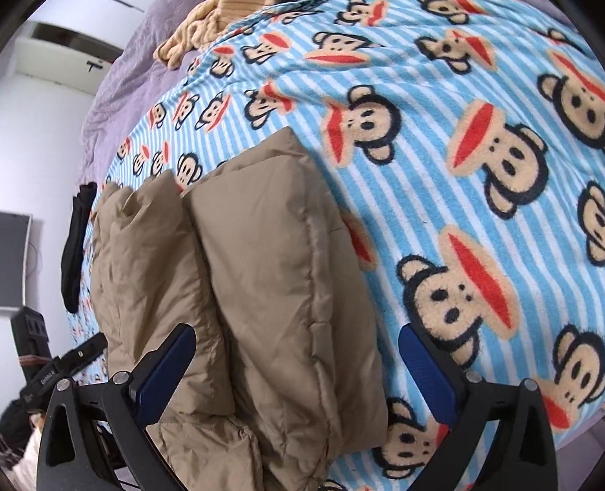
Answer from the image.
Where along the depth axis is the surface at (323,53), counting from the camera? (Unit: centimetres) 19
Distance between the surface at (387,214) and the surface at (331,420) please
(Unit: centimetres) 13
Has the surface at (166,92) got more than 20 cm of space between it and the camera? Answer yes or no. yes
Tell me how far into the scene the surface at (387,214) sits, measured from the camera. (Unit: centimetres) 16
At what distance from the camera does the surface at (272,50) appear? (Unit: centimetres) 23
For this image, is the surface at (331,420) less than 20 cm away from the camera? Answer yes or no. yes
